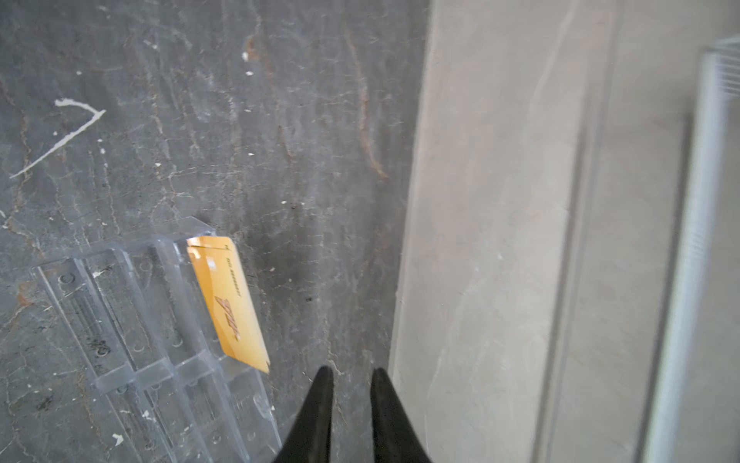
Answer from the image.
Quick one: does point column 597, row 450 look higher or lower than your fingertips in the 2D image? Lower.
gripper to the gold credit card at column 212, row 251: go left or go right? Left.
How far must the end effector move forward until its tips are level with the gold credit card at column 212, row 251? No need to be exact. 75 mm.
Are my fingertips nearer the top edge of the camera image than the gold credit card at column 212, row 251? No.
